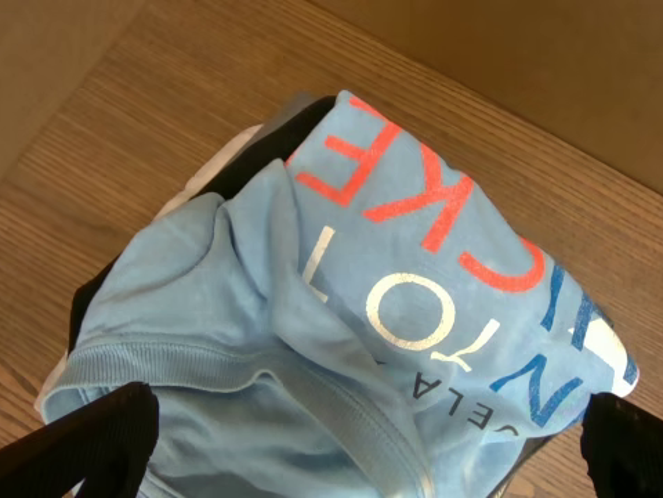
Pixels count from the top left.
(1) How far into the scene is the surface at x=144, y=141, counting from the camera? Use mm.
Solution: I'd estimate 379 millimeters.
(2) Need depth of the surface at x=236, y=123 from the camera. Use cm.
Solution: Looks like 37.8 centimeters.
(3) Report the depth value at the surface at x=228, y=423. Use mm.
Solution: About 197 millimeters from the camera.
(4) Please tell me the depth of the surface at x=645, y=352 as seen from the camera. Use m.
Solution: Estimated at 0.323 meters.
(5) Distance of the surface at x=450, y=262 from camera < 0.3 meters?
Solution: Yep
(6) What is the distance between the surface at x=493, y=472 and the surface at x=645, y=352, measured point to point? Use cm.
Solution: Roughly 19.2 centimeters.
